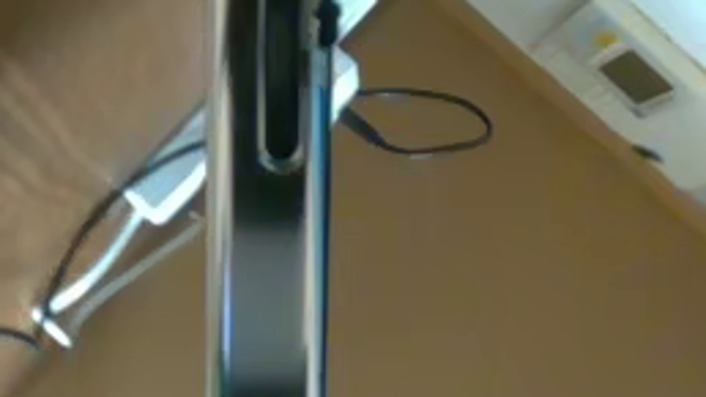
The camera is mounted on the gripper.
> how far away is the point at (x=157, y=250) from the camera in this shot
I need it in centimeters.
It's 89.0 cm away.
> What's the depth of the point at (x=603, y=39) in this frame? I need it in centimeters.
The depth is 82.3 cm.
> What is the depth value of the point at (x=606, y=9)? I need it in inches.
30.7 in or so.
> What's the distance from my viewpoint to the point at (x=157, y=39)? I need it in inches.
The depth is 13.8 in.
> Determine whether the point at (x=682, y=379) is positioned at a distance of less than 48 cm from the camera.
no
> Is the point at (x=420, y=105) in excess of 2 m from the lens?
no
